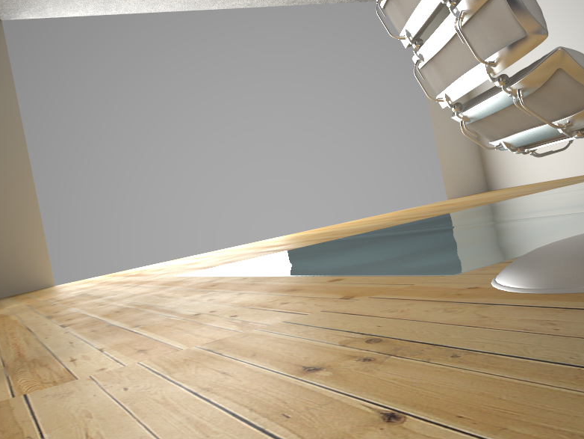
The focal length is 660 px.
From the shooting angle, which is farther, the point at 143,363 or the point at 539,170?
the point at 539,170

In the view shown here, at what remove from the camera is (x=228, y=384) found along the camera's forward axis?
95 centimetres

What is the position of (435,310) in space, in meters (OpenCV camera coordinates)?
(0.26, 0.16, 1.19)

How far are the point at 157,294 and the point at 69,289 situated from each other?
2289mm

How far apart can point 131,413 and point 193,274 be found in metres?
2.69

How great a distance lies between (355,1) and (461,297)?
6831 millimetres

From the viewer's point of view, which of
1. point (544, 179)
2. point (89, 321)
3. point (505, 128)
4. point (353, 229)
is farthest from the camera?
point (544, 179)

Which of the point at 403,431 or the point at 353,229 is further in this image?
the point at 353,229

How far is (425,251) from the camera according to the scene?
7.51 ft

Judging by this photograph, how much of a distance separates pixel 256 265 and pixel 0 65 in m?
3.92

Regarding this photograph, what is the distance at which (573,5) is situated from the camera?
6707 mm

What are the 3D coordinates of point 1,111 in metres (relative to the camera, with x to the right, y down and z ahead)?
(-2.59, -0.97, 5.86)

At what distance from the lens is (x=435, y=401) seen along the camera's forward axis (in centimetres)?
70

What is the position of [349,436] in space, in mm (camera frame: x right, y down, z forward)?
(56, 210, 645)

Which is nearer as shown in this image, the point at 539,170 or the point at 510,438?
the point at 510,438

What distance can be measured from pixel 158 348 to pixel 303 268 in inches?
50.1

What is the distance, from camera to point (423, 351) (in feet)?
3.01

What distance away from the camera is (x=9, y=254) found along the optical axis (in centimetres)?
579

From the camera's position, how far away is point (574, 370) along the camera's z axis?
2.33 ft

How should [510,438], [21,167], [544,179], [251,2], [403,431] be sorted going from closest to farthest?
[510,438] < [403,431] < [21,167] < [251,2] < [544,179]

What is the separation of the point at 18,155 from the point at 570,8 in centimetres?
557

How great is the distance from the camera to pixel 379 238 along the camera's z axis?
138 inches

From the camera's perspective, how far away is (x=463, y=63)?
48.8 inches
